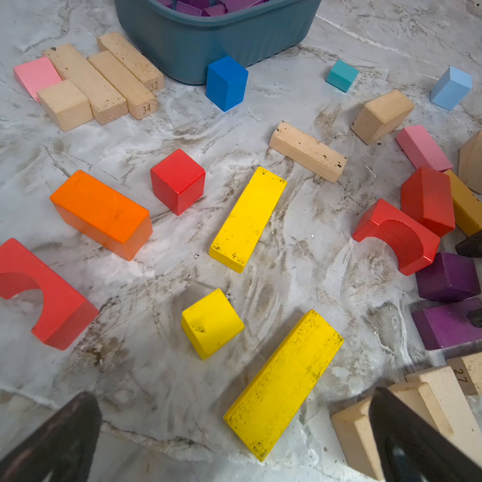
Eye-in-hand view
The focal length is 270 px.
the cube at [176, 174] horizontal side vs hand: left
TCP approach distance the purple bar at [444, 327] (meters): 0.094
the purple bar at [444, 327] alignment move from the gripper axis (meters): right 0.157, down 0.052
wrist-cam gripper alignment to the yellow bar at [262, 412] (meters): right 0.016, down 0.061
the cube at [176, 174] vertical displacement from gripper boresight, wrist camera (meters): up 0.044
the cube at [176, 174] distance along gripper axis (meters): 0.134
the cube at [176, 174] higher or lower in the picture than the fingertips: higher
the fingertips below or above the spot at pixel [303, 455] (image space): above
